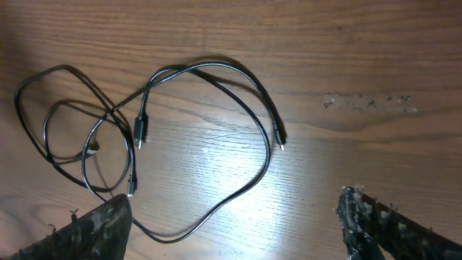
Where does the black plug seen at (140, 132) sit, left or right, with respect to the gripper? Should be left.
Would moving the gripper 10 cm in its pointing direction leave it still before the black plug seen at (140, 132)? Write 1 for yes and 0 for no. 1
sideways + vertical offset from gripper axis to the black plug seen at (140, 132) Move the gripper 11.4 cm left and 5.6 cm down.
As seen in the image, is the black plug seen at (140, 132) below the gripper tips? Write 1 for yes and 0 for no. 0.
